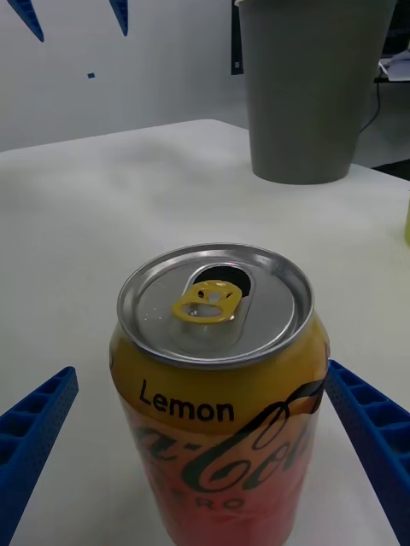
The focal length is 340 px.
please estimate depth for the spot at pixel x=84, y=116
Use mm.
1184
How far off is the spot at pixel x=130, y=90 from whoever took this picture (mm)?
1197
does the camera sit more than 2000 millimeters from the spot at pixel x=105, y=177
no
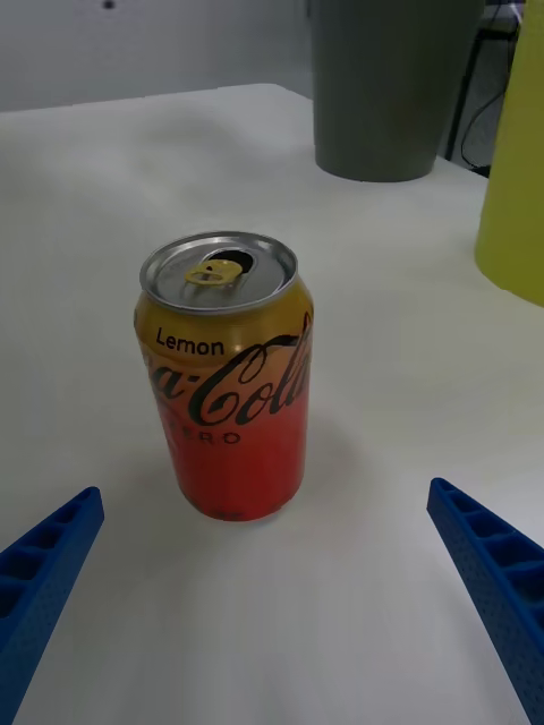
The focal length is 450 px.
please estimate depth for the spot at pixel x=511, y=428
Use mm.
261
How far off is the spot at pixel x=229, y=611 from whoever took this picture (mm)?
183
does the camera sit more than 300 millimeters from the spot at pixel x=418, y=164
yes
